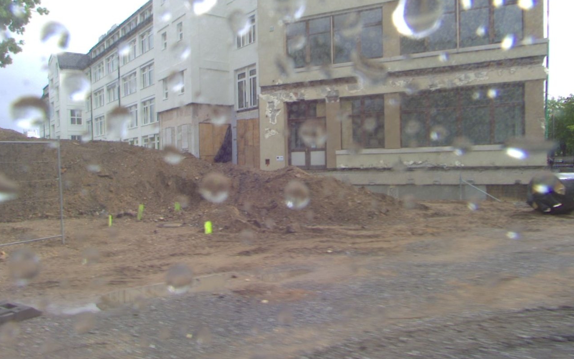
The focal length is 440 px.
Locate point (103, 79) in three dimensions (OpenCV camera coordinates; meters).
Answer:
(-27.03, -14.12, 62.42)

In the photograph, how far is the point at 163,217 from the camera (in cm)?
1181

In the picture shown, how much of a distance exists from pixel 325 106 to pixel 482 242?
50.1 ft

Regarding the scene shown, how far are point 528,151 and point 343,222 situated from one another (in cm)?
1229

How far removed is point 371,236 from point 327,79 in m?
14.4

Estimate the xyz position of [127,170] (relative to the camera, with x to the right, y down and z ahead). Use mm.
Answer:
(-5219, -284, 14019)

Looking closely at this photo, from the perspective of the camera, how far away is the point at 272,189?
41.7ft

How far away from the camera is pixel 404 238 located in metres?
9.46

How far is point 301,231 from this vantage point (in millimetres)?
9895

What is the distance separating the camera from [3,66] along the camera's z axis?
12087mm

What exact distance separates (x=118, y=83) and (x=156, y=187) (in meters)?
50.3

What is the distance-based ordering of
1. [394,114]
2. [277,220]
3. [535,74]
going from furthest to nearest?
1. [394,114]
2. [535,74]
3. [277,220]

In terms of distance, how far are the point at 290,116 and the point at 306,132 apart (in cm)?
421

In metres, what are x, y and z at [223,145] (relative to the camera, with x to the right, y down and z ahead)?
(-5.24, -2.68, 35.69)

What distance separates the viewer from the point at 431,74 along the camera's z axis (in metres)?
21.0

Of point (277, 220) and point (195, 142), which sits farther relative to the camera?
point (195, 142)

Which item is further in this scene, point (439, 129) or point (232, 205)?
point (439, 129)

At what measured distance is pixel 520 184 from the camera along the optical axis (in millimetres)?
19982

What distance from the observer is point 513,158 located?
1974 cm

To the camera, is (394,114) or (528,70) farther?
(394,114)

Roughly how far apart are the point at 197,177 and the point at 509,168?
45.0 feet

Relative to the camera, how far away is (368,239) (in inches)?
369

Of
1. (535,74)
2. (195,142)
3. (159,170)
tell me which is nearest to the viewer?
(159,170)
